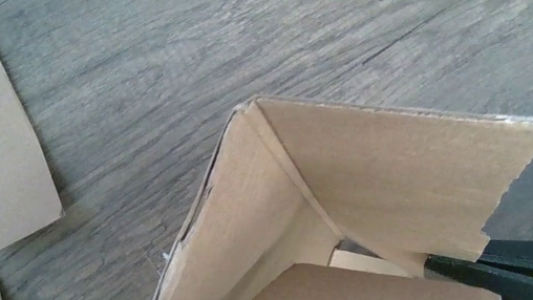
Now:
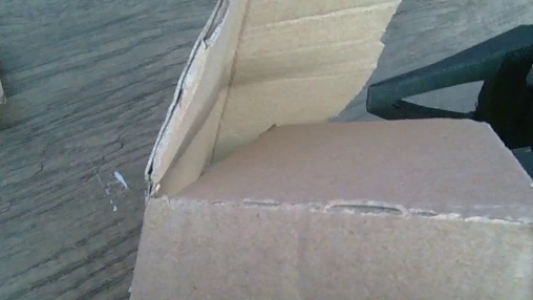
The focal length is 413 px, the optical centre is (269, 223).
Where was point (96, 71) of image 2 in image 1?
[135, 165]
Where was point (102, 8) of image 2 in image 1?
[133, 107]
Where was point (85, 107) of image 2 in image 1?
[130, 200]
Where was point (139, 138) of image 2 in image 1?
[179, 218]
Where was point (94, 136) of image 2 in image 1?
[142, 224]
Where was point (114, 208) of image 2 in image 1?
hidden
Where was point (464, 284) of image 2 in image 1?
out of view
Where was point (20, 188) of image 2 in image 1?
[89, 282]
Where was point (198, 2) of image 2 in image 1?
[216, 74]
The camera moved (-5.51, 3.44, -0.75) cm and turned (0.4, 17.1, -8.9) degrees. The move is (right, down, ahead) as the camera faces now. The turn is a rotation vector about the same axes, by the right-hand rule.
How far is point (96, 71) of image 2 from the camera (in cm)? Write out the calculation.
Same point in image 1: (135, 165)
Lens distortion: small
With the camera's turn undone = (135, 165) rotated by (-0.4, -17.1, 8.9) degrees = (-7, 125)
Parallax in x = -7 - 96 = -103 px
Pixels from centre = -7 - 269 = -276 px
Depth = (focal length · move right - pixels from centre · move ahead) / parallax = (413 · (-5.51) - (-276) · (-0.75)) / (-103) = (-2275.63 - 207) / (-103) = -2482.63 / (-103) = 24.1 cm
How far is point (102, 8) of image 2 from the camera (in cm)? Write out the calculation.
Same point in image 1: (133, 107)
Lens distortion: small
With the camera's turn undone = (133, 107) rotated by (-0.4, -17.1, 8.9) degrees = (2, 59)
Parallax in x = 2 - 102 = -100 px
Pixels from centre = 2 - 269 = -267 px
Depth = (focal length · move right - pixels from centre · move ahead) / parallax = (413 · (-5.51) - (-267) · (-0.75)) / (-100) = (-2275.63 - 200.25) / (-100) = -2475.88 / (-100) = 24.8 cm
